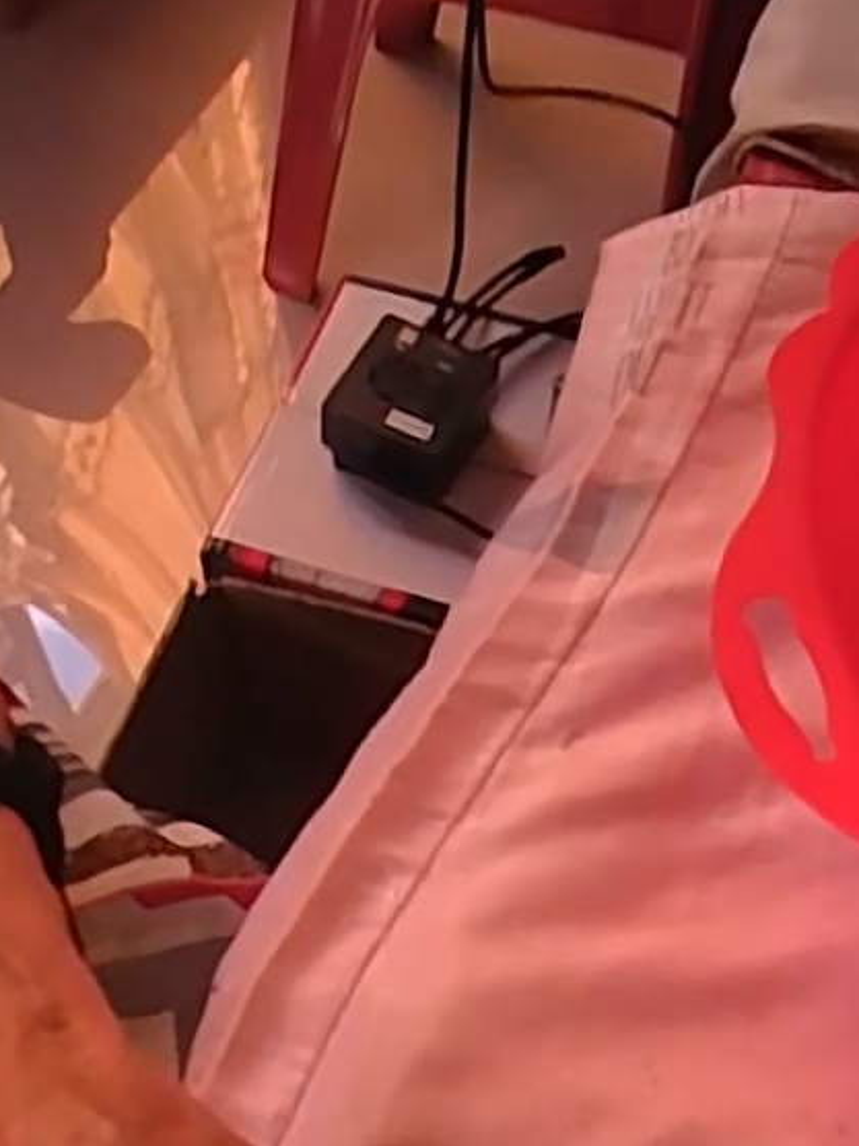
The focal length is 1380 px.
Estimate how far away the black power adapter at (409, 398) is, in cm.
76.2
